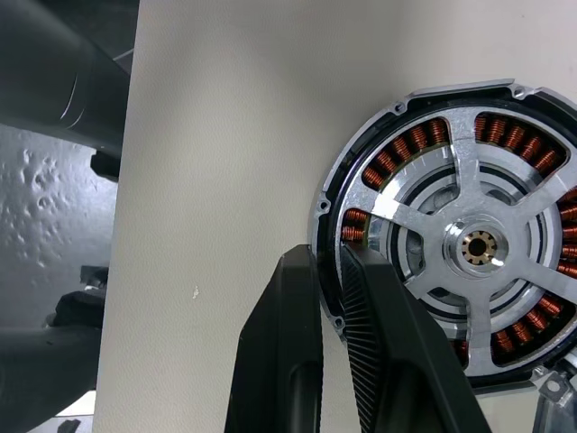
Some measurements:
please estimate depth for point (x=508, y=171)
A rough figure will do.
10 centimetres
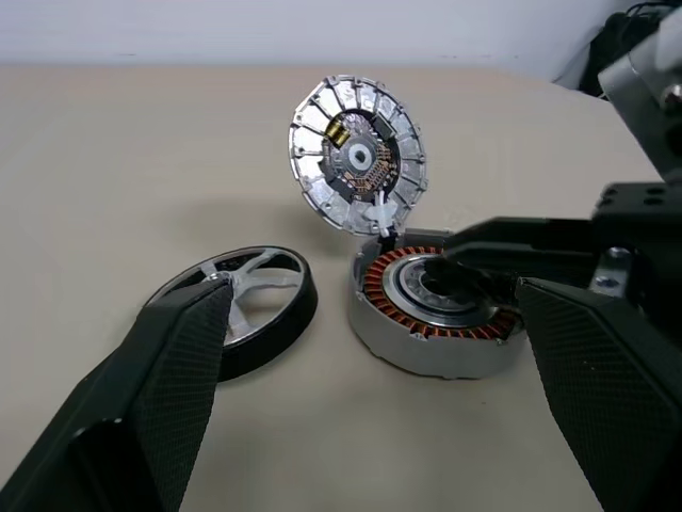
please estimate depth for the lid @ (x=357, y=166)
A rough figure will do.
24 centimetres
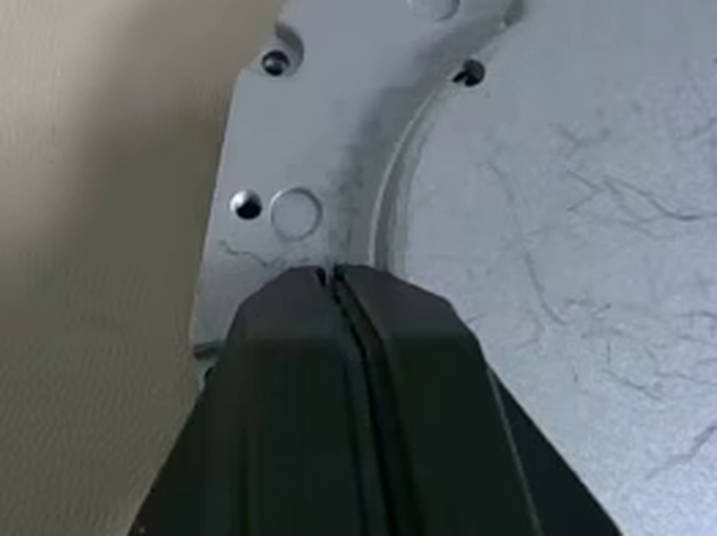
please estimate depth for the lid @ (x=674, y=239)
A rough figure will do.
10 centimetres
